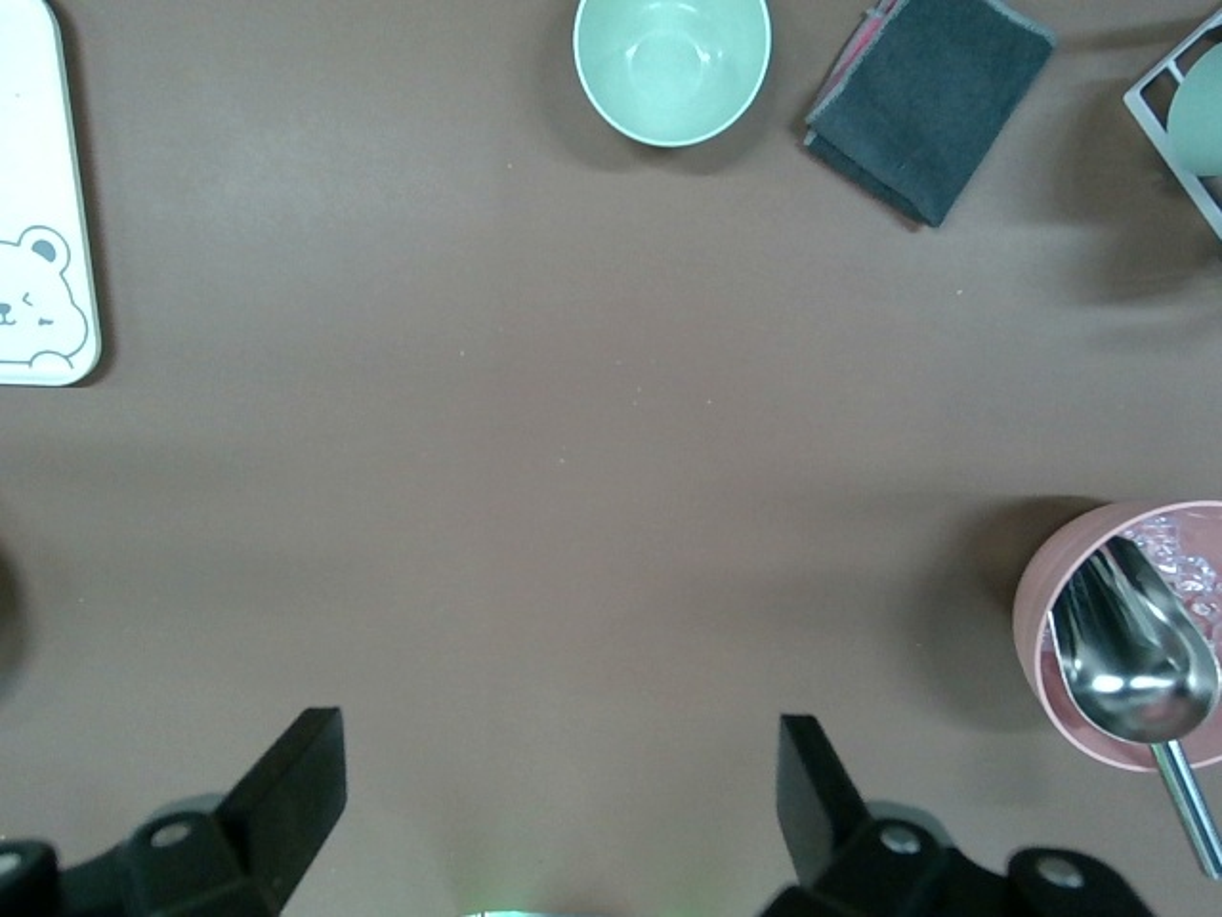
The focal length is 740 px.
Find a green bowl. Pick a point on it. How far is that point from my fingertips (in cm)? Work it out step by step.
Where the fingertips would meet: pixel (567, 730), depth ≈ 16.4 cm
Green bowl: pixel (673, 71), depth ≈ 48.5 cm
Forward = object depth − fingertip depth = 48.5 − 16.4 = 32.1 cm
Right of the fingertips ≈ 4.9 cm
Down from the fingertips ≈ -31.7 cm
Straight-line distance = √(forward² + right² + down²) = √(32.1² + 4.9² + (-31.7)²) = 45.4 cm
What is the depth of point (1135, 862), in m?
0.63
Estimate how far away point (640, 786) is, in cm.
61.2
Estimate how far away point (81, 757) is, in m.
0.61
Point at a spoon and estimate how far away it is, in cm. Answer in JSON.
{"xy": [1138, 669], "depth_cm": 51.1}
